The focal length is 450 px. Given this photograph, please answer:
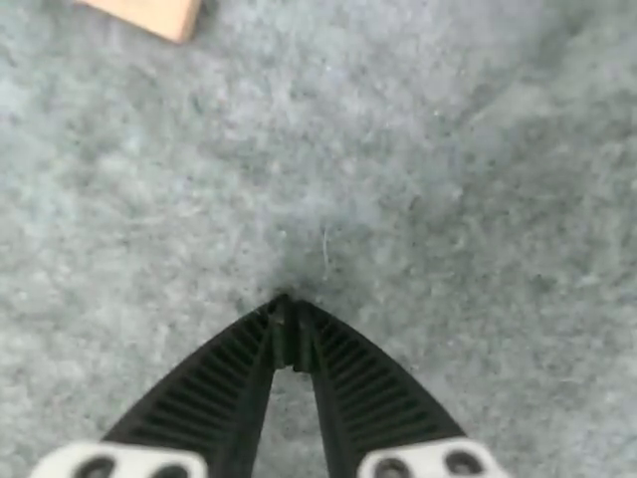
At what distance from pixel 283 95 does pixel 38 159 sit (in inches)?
2.26

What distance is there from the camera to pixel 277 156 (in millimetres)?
105

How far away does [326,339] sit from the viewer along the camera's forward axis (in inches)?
4.17

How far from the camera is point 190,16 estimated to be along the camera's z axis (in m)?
0.090

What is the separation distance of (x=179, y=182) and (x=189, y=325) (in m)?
0.037

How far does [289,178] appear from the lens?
4.18 inches

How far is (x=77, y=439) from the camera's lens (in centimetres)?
12.6

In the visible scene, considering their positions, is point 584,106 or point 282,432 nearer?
point 584,106

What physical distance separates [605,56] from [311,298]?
87mm

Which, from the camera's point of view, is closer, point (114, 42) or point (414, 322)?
point (114, 42)

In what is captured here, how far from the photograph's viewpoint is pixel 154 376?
0.121m

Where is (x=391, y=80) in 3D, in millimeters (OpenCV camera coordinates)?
(18, -34, 101)

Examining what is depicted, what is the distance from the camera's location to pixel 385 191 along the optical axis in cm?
10.8

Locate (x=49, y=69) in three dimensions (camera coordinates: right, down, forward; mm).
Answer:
(-56, -35, 97)

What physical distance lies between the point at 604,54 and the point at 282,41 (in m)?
0.071

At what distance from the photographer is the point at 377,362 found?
0.322ft

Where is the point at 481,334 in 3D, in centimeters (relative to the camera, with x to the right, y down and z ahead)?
(4.4, 2.6, 11.9)

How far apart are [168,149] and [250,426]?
0.063 metres

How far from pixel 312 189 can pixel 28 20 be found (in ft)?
0.228

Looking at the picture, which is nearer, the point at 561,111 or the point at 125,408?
the point at 561,111

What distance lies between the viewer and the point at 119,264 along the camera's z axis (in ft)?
0.364
